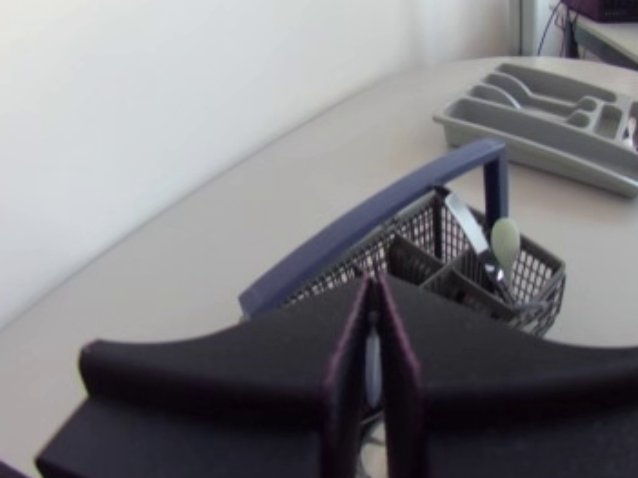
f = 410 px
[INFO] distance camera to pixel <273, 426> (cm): 4.2
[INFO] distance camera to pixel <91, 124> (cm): 54.0
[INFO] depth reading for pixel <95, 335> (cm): 49.0
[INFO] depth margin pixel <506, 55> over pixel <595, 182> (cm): 80.7
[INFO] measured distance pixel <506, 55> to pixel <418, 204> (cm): 126.0
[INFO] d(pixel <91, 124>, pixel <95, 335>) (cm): 30.3
